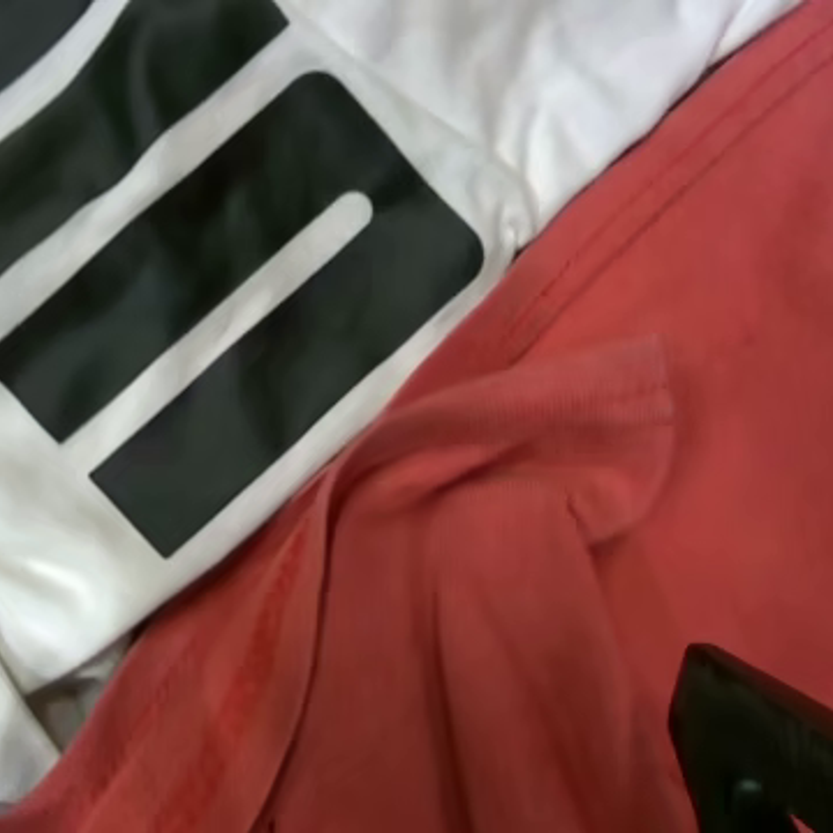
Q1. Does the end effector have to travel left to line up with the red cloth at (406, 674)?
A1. No.

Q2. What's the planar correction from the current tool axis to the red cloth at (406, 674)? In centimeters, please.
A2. 1.7 centimeters to the right; 3.1 centimeters down.

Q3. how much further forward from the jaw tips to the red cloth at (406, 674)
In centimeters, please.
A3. 3.3 centimeters.

